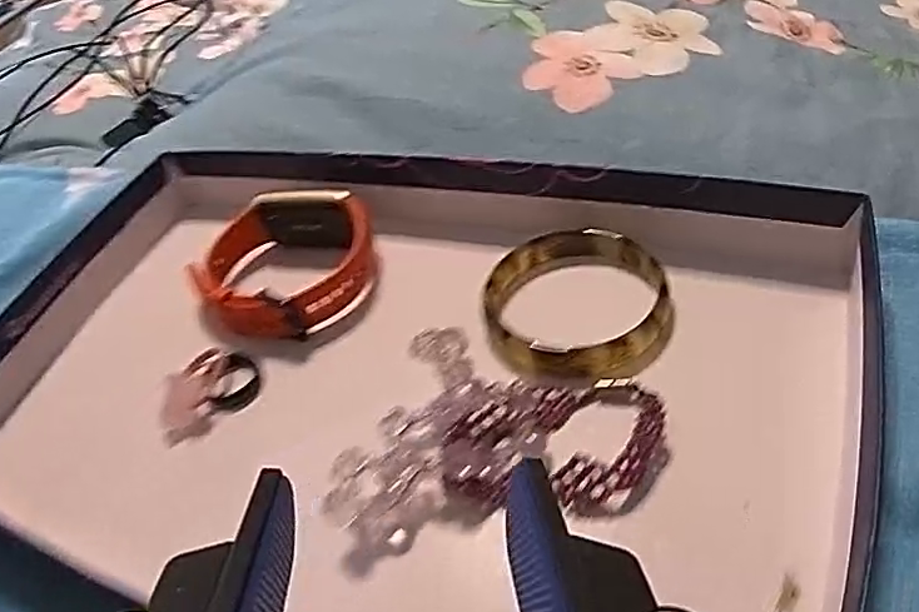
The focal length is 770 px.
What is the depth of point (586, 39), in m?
0.497
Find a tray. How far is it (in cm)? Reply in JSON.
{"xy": [756, 521], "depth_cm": 17.6}
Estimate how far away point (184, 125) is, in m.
0.583
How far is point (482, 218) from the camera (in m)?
0.282
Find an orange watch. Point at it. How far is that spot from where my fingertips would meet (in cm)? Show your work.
Where the fingertips would meet: at (402, 513), depth ≈ 12.9 cm
Orange watch: at (277, 217), depth ≈ 29.9 cm
Forward = object depth - fingertip depth = 29.9 - 12.9 = 17.0 cm
Right of the fingertips ≈ -4.8 cm
Down from the fingertips ≈ -7.0 cm
Distance = √(forward² + right² + down²) = √(17.0² + (-4.8)² + (-7.0)²) = 19.0 cm
